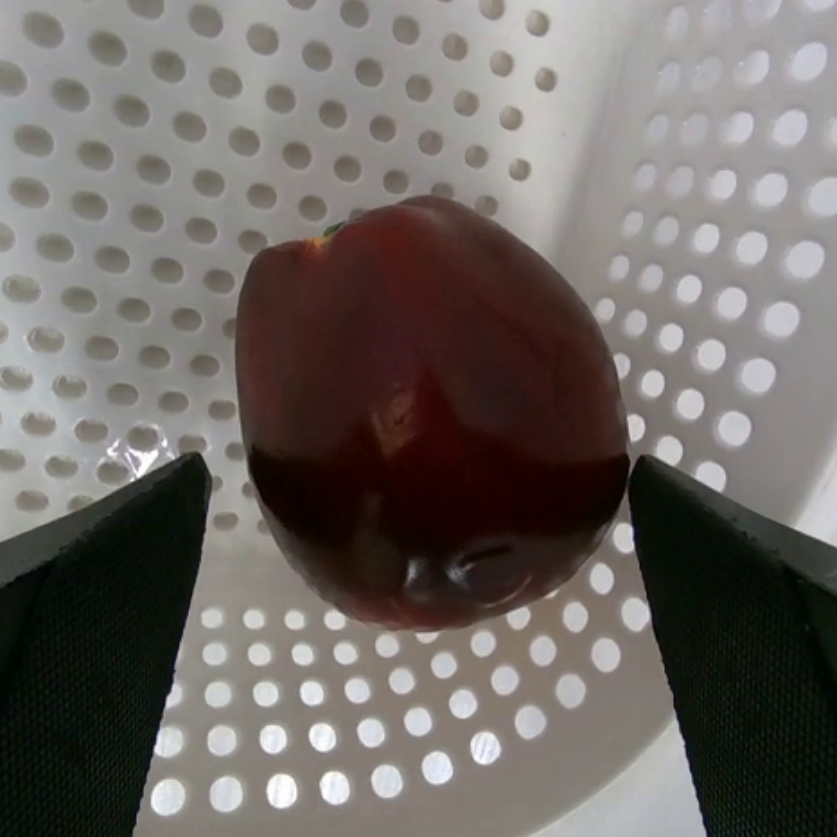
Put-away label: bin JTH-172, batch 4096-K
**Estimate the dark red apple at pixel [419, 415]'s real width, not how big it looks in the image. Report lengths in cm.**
Around 7.1 centimeters across.

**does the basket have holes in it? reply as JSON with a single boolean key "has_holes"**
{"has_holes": true}

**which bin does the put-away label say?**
bin JTH-172

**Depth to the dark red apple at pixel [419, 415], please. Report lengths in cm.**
Its depth is about 11.3 centimeters.

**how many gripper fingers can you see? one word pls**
Two

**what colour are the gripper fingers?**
black or very dark

